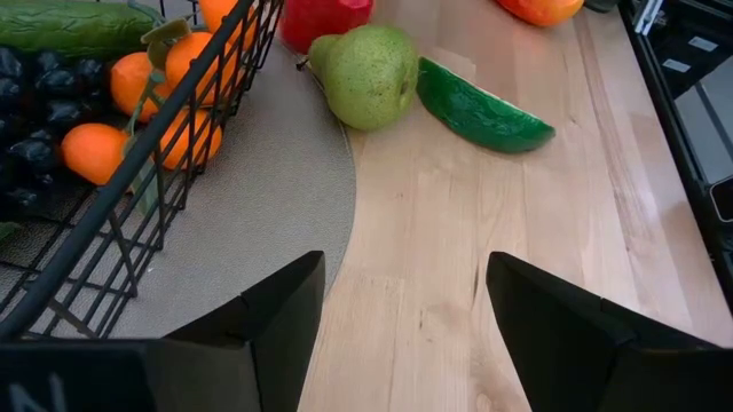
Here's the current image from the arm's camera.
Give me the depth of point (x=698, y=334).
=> 29.0cm from the camera.
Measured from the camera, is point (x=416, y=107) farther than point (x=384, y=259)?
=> yes
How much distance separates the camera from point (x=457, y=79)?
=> 31.9cm from the camera.
